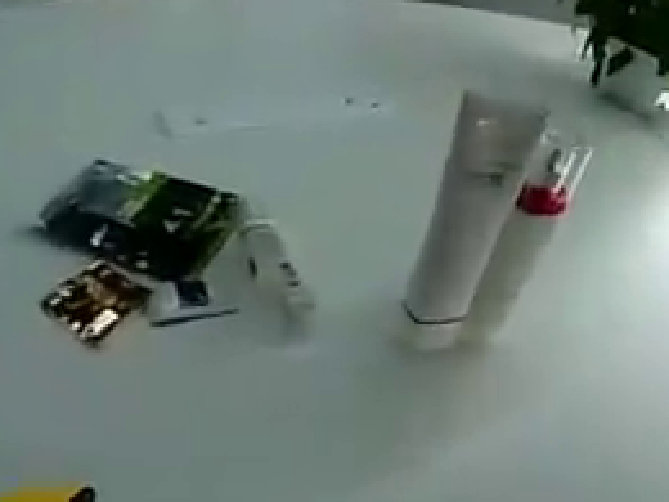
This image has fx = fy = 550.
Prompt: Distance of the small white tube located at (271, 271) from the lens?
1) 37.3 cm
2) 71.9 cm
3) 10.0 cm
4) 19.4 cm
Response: 1) 37.3 cm

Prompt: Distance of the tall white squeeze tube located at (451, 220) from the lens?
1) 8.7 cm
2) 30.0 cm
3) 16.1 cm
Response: 2) 30.0 cm

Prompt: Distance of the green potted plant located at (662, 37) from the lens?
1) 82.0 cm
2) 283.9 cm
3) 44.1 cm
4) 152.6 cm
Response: 1) 82.0 cm

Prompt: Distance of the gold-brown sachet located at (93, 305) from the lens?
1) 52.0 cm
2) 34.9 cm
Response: 2) 34.9 cm

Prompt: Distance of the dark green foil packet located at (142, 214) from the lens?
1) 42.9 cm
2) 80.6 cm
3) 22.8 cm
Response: 1) 42.9 cm

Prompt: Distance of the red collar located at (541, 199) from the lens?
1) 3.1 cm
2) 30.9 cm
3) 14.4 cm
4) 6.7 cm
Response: 2) 30.9 cm

